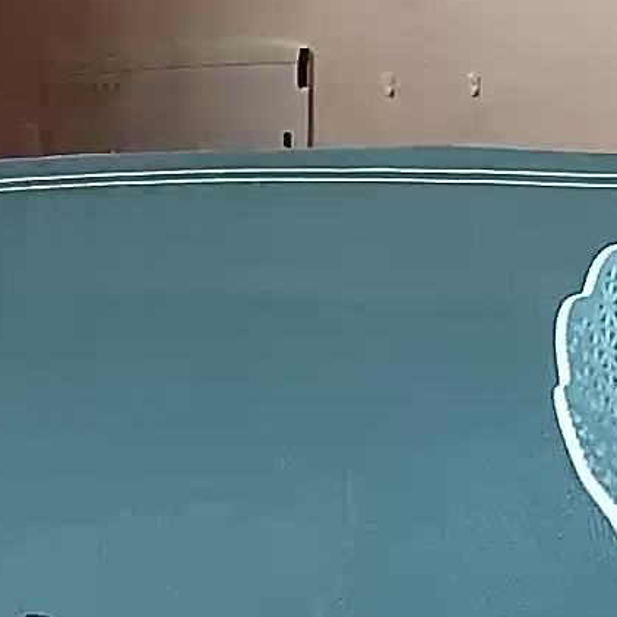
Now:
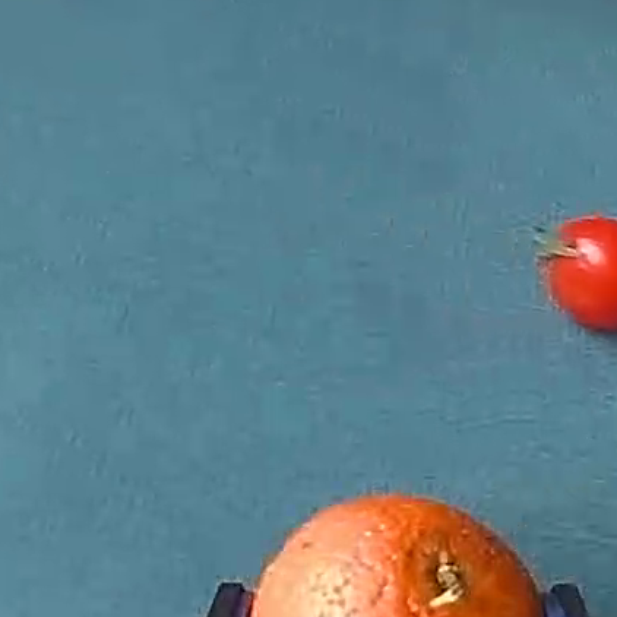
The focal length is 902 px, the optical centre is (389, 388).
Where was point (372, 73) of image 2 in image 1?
out of view
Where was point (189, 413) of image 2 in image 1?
out of view
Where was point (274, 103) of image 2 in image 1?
out of view
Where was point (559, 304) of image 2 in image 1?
out of view
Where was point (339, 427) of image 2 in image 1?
out of view
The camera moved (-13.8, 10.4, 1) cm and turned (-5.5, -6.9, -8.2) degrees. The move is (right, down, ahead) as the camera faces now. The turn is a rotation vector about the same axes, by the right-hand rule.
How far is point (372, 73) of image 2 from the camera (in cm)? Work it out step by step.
Same point in image 1: out of view, so can't triangulate
Depth ≈ 28.5 cm
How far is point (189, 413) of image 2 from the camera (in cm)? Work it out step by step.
Same point in image 1: out of view, so can't triangulate
Depth ≈ 18.3 cm
